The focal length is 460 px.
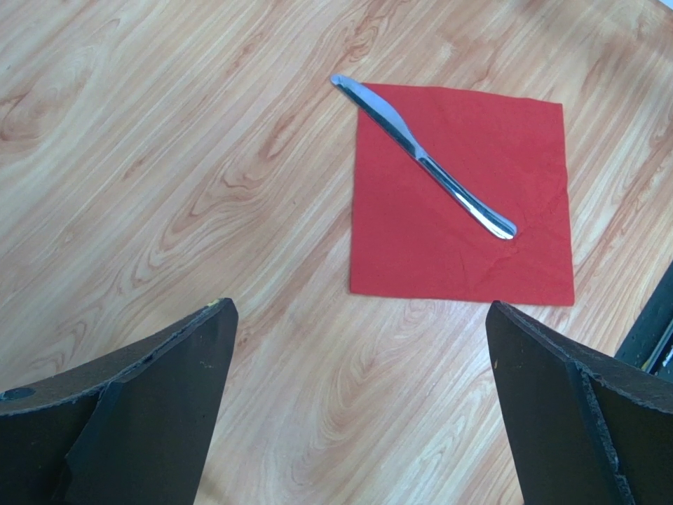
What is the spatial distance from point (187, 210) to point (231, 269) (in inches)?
2.61

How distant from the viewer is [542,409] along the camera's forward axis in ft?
0.33

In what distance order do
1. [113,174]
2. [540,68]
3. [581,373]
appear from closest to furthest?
1. [581,373]
2. [113,174]
3. [540,68]

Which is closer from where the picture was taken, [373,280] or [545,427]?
[545,427]

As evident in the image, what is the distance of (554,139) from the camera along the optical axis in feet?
1.40

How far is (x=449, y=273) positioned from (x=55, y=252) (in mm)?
340

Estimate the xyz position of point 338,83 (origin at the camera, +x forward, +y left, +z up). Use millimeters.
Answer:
(434, -3, 161)

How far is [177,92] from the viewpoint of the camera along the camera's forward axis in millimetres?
429

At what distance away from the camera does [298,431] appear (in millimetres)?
375

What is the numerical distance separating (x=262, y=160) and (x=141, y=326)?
17.7 centimetres

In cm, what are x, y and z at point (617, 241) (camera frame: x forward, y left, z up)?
(41.1, -26.5, 1.0)

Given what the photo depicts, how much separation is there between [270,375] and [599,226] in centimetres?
32.9

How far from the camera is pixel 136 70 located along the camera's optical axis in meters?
0.43

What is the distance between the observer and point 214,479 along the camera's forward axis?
1.206ft

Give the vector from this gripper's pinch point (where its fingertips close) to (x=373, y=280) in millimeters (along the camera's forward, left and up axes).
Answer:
(250, -25, -5)

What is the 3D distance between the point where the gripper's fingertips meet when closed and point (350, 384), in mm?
251

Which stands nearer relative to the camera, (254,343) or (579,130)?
(254,343)

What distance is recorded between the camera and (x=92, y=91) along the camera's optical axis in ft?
1.40

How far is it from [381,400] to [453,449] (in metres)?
0.07

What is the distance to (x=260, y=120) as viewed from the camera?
42.6 centimetres

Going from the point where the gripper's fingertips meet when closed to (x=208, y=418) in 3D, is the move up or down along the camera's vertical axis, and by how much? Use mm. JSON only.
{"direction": "down", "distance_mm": 25}

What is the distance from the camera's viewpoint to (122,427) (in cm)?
8.2

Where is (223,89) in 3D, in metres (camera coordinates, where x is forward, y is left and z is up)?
(0.431, 0.104, 0.152)

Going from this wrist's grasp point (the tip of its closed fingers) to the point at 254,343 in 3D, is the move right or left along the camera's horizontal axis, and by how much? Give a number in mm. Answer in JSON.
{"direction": "left", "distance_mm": 77}

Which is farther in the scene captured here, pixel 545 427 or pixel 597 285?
pixel 597 285

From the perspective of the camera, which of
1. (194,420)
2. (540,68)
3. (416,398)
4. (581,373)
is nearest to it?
(581,373)

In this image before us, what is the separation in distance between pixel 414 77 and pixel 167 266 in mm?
288
